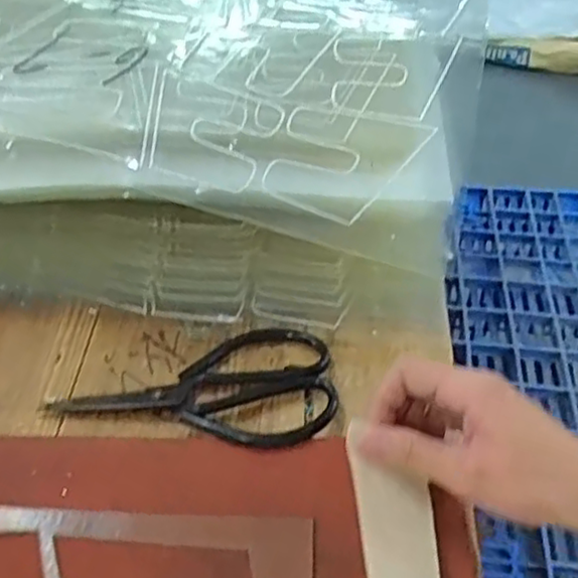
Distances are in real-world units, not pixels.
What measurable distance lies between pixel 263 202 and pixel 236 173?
0.027 meters

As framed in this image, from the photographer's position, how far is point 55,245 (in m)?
0.541

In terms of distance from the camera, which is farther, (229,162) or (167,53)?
(167,53)

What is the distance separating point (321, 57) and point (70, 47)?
19.6 cm

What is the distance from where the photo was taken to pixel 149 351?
0.490 m

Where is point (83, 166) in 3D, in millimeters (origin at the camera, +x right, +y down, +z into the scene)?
(-137, -81, 459)

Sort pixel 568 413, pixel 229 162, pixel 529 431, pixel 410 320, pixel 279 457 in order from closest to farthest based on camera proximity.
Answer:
pixel 529 431 → pixel 279 457 → pixel 229 162 → pixel 410 320 → pixel 568 413

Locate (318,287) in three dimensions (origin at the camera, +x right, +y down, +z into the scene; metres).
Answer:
(0.022, -0.001, 0.526)

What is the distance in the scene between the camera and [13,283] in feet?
1.707

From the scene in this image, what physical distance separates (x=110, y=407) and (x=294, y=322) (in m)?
0.141

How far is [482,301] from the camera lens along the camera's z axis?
35.01 inches

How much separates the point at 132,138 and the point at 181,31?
133mm

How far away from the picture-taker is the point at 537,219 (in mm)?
1008

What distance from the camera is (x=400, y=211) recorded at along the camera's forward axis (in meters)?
0.473

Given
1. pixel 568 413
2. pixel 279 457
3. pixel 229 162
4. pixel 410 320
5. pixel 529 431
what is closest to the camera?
pixel 529 431

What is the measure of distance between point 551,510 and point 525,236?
696 mm

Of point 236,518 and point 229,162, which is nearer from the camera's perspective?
point 236,518

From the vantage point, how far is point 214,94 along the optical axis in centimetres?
50.0

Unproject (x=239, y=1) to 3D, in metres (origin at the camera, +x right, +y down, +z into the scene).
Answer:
(-0.042, -0.245, 0.588)

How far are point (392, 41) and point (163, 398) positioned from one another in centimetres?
32.1

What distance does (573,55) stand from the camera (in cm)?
190.6

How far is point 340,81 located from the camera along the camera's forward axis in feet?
1.677

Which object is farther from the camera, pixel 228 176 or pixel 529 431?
pixel 228 176
